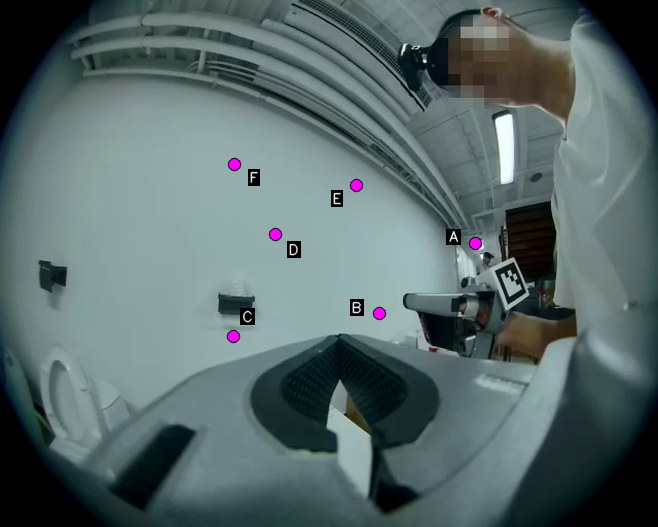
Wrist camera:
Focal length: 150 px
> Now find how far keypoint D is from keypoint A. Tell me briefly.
Roughly 6.13 m.
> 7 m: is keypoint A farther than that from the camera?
No.
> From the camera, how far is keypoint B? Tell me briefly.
The camera is 1.32 m from keypoint B.
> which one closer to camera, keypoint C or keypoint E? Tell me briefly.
Keypoint C is closer.
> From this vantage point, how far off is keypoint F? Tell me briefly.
Around 0.75 m.
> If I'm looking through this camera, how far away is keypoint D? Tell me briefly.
Approximately 0.87 m.
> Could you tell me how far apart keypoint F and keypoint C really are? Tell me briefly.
The distance is about 0.97 m.
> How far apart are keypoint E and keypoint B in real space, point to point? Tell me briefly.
~1.18 m
